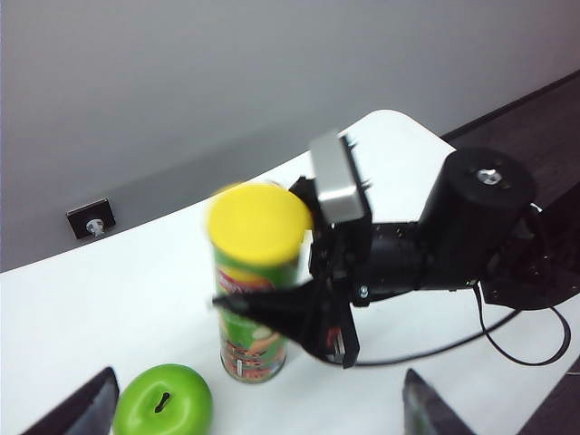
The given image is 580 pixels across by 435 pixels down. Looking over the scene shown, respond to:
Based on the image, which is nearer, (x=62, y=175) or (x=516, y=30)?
(x=62, y=175)

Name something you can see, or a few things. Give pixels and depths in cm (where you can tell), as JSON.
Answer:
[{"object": "cable", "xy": [493, 328]}, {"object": "can", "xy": [255, 340], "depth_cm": 33.0}, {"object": "wall plate", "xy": [91, 220], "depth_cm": 89.7}, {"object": "apple", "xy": [164, 402], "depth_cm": 33.8}]

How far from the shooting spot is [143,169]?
89.6 cm

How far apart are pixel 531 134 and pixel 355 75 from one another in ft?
4.036

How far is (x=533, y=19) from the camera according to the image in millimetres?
1522

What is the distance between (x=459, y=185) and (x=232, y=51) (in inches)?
27.03

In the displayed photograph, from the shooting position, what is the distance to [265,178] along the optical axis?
599mm

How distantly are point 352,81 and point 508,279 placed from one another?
91.8cm

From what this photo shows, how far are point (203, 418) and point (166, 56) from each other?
639 mm

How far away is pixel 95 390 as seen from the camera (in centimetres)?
8.5

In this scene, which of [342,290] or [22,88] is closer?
[342,290]

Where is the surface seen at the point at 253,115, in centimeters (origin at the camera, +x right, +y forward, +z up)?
(-10.6, 98.5, 24.7)

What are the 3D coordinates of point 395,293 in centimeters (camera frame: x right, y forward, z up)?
(7.6, 31.9, -5.8)

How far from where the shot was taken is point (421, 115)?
149.3 cm

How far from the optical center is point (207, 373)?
412 mm

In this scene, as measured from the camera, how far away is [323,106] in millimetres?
1121

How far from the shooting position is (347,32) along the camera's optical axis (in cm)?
98.4

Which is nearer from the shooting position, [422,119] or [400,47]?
[400,47]
